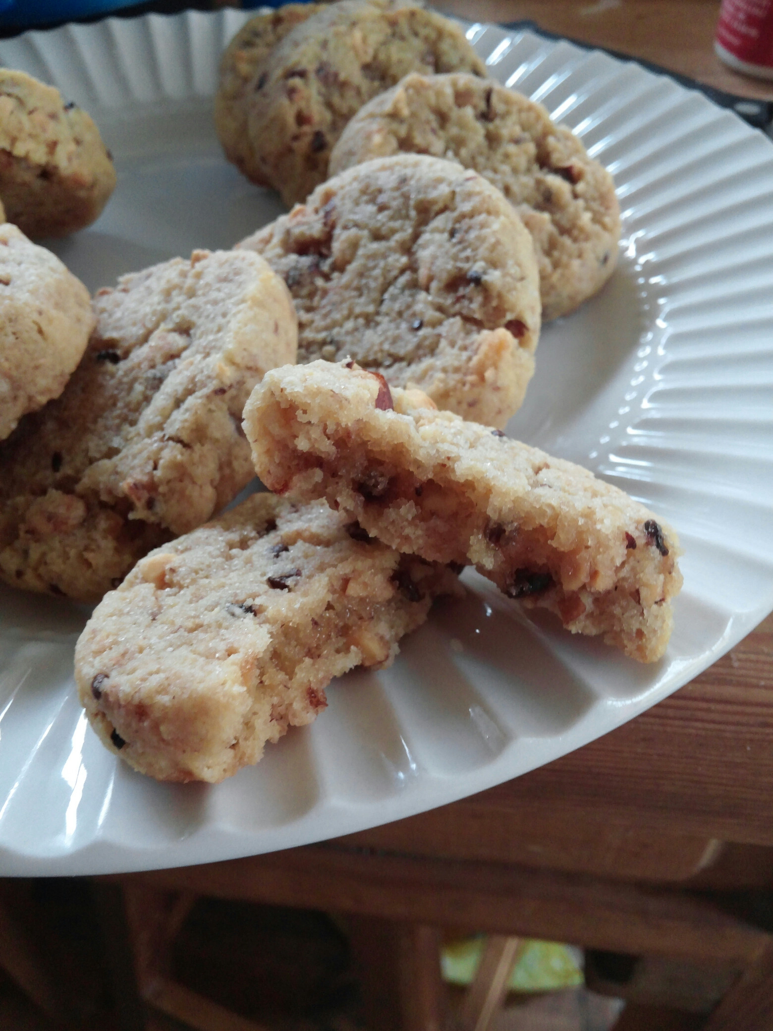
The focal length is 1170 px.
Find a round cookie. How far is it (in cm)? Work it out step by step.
Pixel: (242, 633)
Edges: (91, 716), (413, 556)
Size in the image = √((413 - 91)² + (716 - 556)²) = 360 px
Real size ≈ 4.1 cm
Distance from the camera = focal length × real size / size in the image = 1170 × 4.1 / 360 = 13.3 cm
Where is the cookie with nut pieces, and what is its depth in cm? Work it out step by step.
Pixel: (470, 501)
Edges: (250, 396), (671, 600)
Size in the image = √((671 - 250)² + (600 - 396)²) = 468 px
Real size ≈ 5.2 cm
Distance from the camera = focal length × real size / size in the image = 1170 × 5.2 / 468 = 13.0 cm
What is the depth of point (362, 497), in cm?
13.3
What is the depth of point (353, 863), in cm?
17.0
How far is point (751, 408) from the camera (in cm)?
16.6
